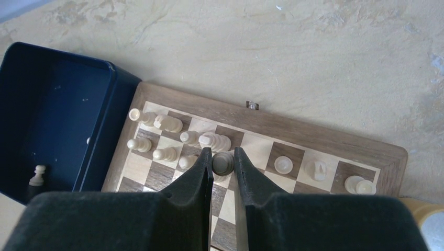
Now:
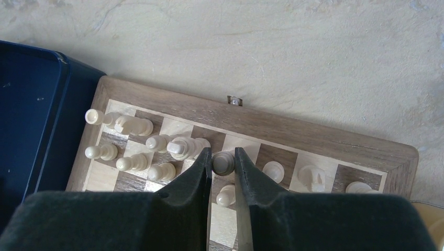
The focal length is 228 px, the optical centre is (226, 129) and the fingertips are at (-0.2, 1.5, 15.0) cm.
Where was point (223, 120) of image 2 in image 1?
[242, 121]
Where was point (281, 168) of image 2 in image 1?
[290, 162]
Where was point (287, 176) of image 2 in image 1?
[294, 169]
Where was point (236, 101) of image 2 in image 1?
[253, 105]
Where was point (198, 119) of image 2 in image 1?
[221, 120]
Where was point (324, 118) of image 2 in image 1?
[329, 123]
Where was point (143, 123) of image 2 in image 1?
[175, 121]
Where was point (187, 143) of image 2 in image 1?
[214, 137]
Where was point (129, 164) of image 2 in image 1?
[163, 155]
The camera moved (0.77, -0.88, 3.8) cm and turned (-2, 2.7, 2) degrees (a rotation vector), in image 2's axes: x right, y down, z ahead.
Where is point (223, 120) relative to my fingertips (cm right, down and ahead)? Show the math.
Match in image 1: (242, 121)
Lens distortion: small
Without the rotation = (242, 121) rotated by (2, -2.7, -2) degrees = (231, 113)
Shift in x = 231 - 223 = 8 px, too small to triangulate
Depth by eye ≈ 19.7 cm
Right of the camera = (x - centre x) · depth / focal length = (223 - 226) · 19.7 / 228 = -0.3 cm
Down from the camera = (y - centre y) · depth / focal length = (120 - 129) · 19.7 / 228 = -0.8 cm
From the fingertips = (right, down, depth) - fingertips = (-0.3, -0.8, 19.7) - (-0.2, 1.5, 15.0) = (-0.1, -2.3, 4.7) cm
Between the fingers? no
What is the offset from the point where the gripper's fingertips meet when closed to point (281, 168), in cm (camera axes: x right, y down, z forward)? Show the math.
Match in image 1: (290, 162)
Lens distortion: small
Without the rotation = (290, 162) rotated by (2, -2.7, -2) degrees = (279, 152)
Shift in y = 152 - 168 = -16 px
Pixels from centre = 152 - 129 = 23 px
Depth = (focal length · move down - pixels from centre · move ahead) / shift = (228 · (-0.88) - 23 · 3.8) / (-16) = (-200.64 - 87.4) / (-16) = -288.04 / (-16) = 18.0 cm
Right of the camera = (x - centre x) · depth / focal length = (281 - 226) · 18.0 / 228 = 4.3 cm
Down from the camera = (y - centre y) · depth / focal length = (168 - 129) · 18.0 / 228 = 3.1 cm
From the fingertips = (right, down, depth) - fingertips = (4.3, 3.1, 18.0) - (-0.2, 1.5, 15.0) = (4.5, 1.6, 3.0) cm
Between the fingers? no
